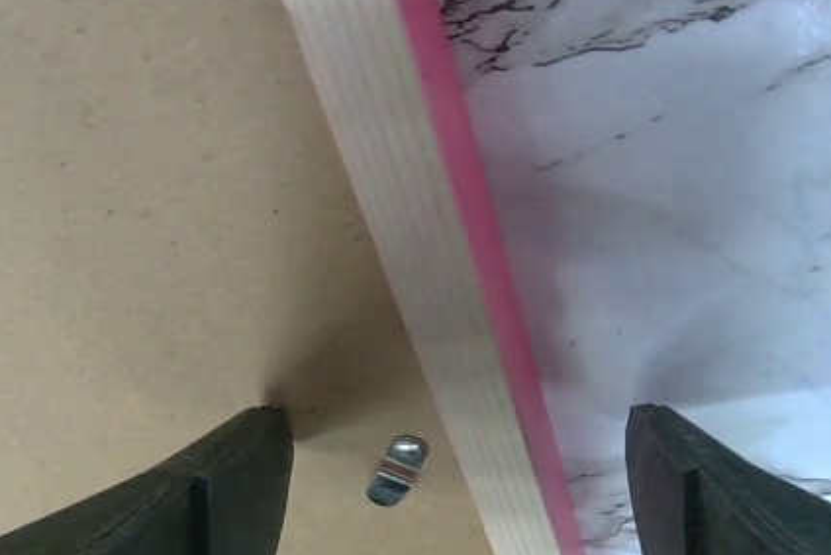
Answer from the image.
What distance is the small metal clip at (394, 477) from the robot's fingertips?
1.3 inches
